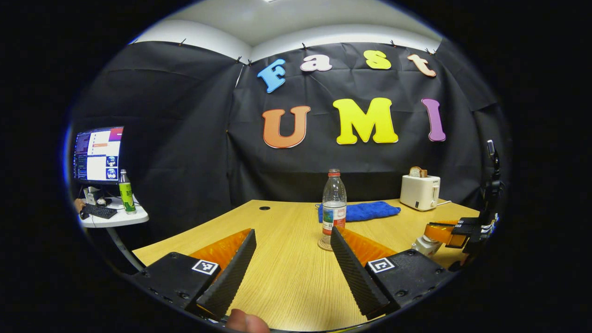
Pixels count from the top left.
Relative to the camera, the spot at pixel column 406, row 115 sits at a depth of 62.5 centimetres.
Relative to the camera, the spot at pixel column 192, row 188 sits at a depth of 67.8 centimetres.
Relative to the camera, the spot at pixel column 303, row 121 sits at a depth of 80.4 centimetres.
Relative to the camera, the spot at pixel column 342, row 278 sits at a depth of 18.9 centimetres.
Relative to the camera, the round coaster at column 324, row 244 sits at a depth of 32.1 centimetres.
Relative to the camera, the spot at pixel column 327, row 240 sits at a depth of 32.6 centimetres.
